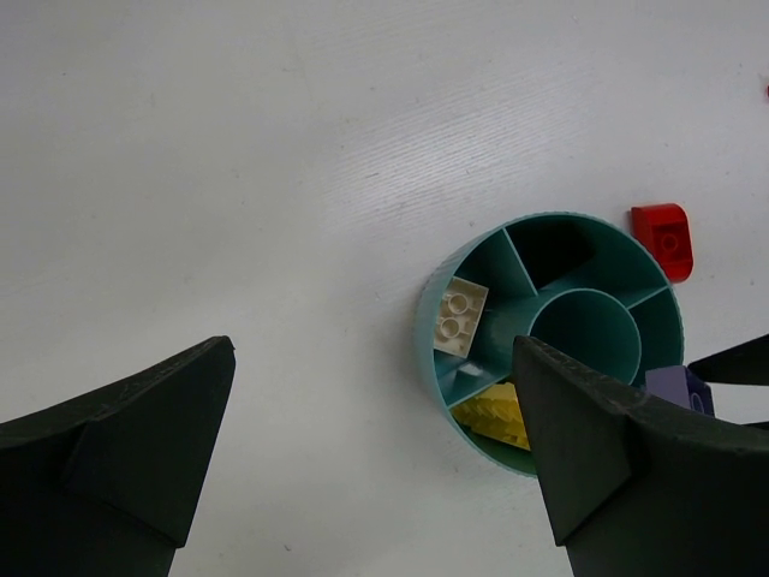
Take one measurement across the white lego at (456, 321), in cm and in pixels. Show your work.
Physical size: about 4.8 cm
Edge pixels: (446, 352), (469, 282)
Apparent size = sqrt((469 - 446)^2 + (352 - 282)^2) = 74 px
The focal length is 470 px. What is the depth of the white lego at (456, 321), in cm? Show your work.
Distance from the camera = focal length * physical size / apparent size = 470 * 4.8 / 74 = 30.5 cm
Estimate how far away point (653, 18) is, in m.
0.37
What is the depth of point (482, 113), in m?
0.35
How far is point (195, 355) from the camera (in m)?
0.12
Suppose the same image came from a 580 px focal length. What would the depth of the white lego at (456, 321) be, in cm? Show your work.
Distance from the camera = focal length * physical size / apparent size = 580 * 4.8 / 74 = 37.6 cm
